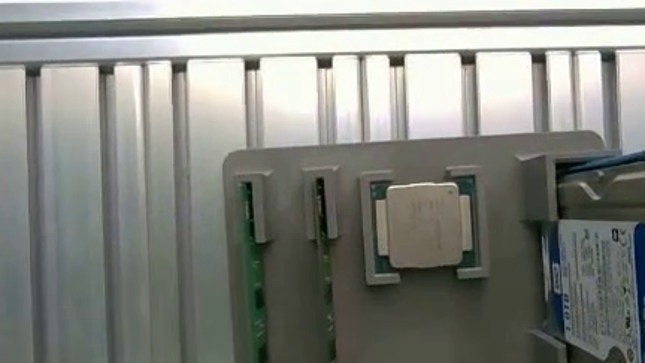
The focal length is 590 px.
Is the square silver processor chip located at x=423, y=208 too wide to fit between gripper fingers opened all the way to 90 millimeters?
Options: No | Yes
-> No
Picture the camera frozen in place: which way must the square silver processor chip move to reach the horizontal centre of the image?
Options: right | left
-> left
